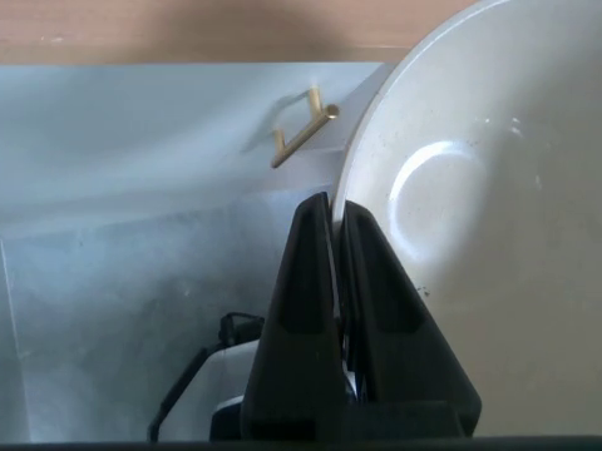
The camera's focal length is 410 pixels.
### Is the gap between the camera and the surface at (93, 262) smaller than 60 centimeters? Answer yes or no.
No.

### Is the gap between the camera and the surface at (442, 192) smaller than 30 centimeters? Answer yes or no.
Yes.

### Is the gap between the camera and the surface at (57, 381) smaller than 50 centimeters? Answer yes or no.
No.

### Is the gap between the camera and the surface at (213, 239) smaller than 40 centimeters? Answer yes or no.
No.

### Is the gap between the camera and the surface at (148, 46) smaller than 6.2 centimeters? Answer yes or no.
No.

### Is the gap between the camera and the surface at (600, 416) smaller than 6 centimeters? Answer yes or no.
No.

